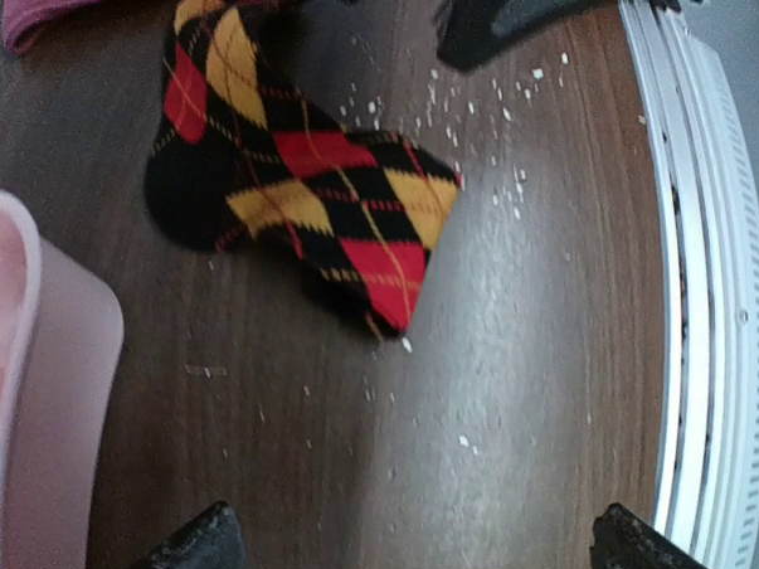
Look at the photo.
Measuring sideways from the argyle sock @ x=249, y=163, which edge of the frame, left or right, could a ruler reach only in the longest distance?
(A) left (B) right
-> B
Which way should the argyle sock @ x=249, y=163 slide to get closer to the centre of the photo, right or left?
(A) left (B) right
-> B
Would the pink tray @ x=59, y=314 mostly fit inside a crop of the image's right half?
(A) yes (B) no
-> B
